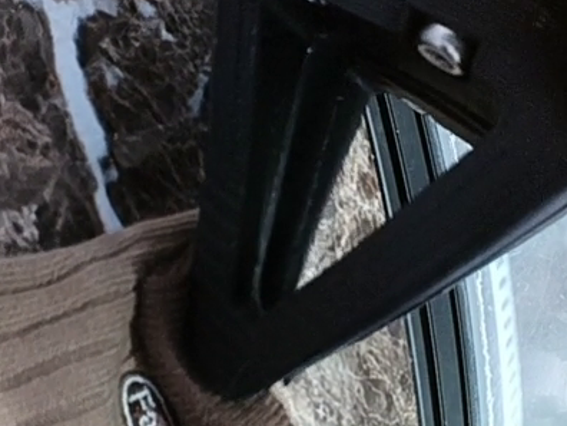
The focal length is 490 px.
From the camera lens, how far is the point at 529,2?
0.042 metres

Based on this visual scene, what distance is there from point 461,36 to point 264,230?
4.6 cm

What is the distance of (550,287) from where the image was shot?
347mm

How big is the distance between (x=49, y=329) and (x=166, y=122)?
0.047m

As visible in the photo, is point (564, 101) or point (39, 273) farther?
point (39, 273)

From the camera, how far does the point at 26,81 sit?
73 millimetres

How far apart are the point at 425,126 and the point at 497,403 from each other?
0.140 meters

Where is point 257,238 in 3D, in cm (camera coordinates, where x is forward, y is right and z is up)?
(8.0, -0.4, -0.4)

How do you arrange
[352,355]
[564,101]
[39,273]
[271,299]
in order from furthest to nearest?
[352,355] → [271,299] → [39,273] → [564,101]

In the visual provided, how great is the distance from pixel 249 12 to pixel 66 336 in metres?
0.054

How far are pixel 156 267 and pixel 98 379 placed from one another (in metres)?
0.022

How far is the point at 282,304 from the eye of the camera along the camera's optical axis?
0.231 ft

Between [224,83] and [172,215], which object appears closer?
[224,83]

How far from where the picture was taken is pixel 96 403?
69 mm

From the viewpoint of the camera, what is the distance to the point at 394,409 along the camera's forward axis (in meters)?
0.148

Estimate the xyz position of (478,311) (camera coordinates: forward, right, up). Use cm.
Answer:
(20.4, 8.7, -4.3)

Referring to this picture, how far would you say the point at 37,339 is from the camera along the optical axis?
64mm

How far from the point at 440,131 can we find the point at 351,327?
0.158 m

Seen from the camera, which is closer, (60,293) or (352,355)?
(60,293)

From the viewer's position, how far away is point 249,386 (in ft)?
0.248

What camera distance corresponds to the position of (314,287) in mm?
67

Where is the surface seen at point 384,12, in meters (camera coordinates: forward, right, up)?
(0.053, 0.012, 0.023)

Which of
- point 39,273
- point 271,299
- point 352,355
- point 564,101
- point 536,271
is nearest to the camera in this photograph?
point 564,101
